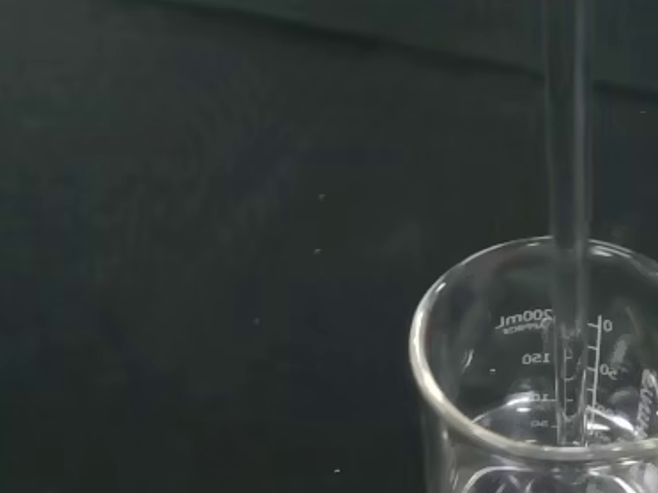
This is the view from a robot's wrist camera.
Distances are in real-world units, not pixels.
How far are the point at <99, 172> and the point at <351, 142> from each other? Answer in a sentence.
The direct distance between the point at <99, 172> and the point at <351, 142> works out to 10.4 centimeters.
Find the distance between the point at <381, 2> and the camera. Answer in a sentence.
The distance from the camera to the point at <381, 2> is 53.0 centimeters.
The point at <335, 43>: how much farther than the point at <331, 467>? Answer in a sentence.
In this image, the point at <335, 43> is behind the point at <331, 467> by roughly 17.6 centimeters.
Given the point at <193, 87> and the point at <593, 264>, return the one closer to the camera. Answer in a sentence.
The nearer to the camera, of the point at <193, 87> and the point at <593, 264>, is the point at <593, 264>.
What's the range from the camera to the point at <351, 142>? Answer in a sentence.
From the lens, the point at <351, 142> is about 45.1 centimeters away.
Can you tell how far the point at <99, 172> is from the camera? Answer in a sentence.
Looking through the camera, the point at <99, 172> is about 45.5 centimeters away.
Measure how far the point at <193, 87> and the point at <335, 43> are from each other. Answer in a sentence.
The direct distance between the point at <193, 87> and the point at <335, 43> works out to 6.9 centimeters.
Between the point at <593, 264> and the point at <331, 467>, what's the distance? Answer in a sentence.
A string stretched from the point at <593, 264> to the point at <331, 467> would measure 11.4 centimeters.
